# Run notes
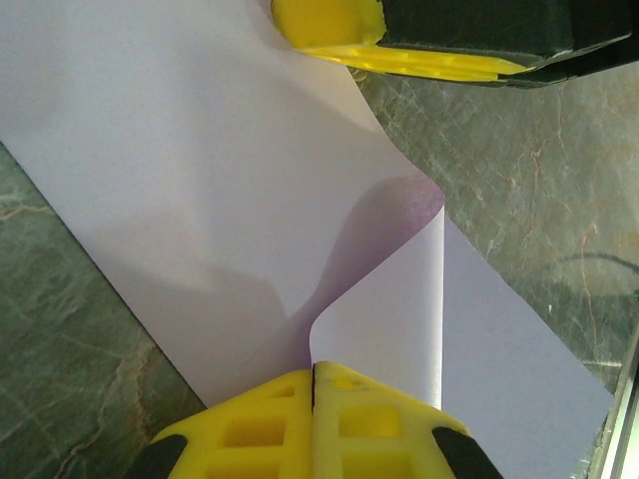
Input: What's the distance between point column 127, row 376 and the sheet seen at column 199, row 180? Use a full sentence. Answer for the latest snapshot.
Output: The segment joining point column 127, row 376 and the sheet seen at column 199, row 180 has a length of 2 inches.
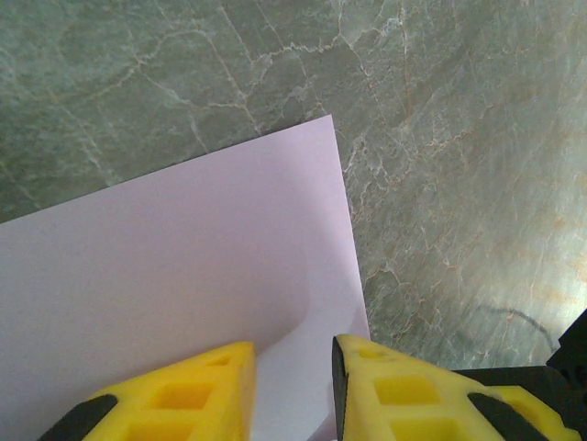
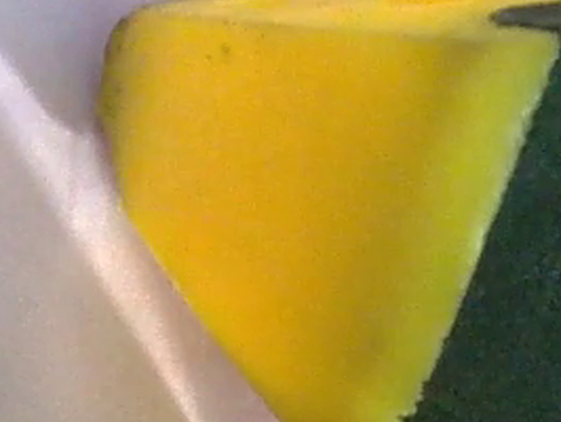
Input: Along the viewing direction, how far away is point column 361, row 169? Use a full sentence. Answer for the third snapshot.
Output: The z-distance from the camera to point column 361, row 169 is 2 inches.
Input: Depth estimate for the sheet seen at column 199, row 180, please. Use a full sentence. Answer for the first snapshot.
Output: The camera is separated from the sheet seen at column 199, row 180 by 4 inches.
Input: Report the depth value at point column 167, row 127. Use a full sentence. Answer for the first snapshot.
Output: Relative to the camera, point column 167, row 127 sits at a depth of 4 inches.
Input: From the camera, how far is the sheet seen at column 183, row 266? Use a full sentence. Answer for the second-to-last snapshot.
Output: The camera sees the sheet seen at column 183, row 266 at a depth of 3 inches.
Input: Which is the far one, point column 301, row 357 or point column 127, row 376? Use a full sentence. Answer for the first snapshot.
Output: Of point column 301, row 357 and point column 127, row 376, the one with the larger depth is point column 301, row 357.
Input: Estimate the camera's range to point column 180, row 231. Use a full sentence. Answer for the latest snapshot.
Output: The depth of point column 180, row 231 is 3 inches.
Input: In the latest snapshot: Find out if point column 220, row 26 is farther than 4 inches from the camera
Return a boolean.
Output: False
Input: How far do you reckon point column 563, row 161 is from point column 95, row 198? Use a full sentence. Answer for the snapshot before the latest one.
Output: Point column 95, row 198 lies at a distance from point column 563, row 161 of about 13 inches.
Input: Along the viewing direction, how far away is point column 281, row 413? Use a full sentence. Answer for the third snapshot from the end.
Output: Point column 281, row 413 sits 3 inches from the camera.
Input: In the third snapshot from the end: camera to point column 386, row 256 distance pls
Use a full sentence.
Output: The camera is separated from point column 386, row 256 by 5 inches.
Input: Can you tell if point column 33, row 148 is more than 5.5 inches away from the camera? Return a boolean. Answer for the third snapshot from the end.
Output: False
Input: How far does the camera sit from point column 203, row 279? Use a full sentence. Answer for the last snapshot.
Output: Point column 203, row 279 is at a depth of 3 inches.
